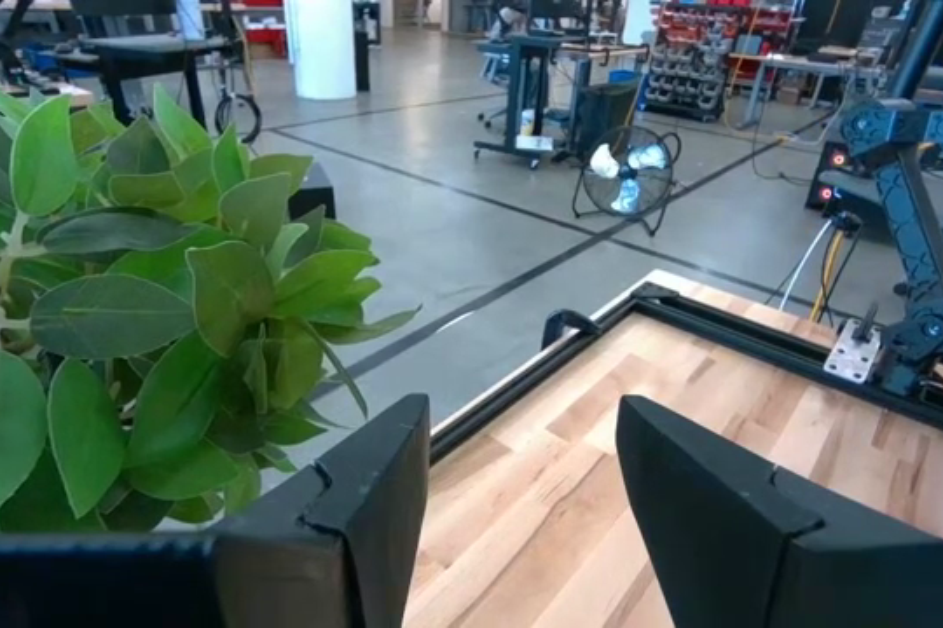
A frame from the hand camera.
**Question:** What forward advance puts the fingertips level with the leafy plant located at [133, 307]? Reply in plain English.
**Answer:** Along where the gripper points, the separation between its tips and the leafy plant located at [133, 307] is 3.7 cm.

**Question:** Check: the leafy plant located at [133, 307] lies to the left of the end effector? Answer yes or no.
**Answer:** yes

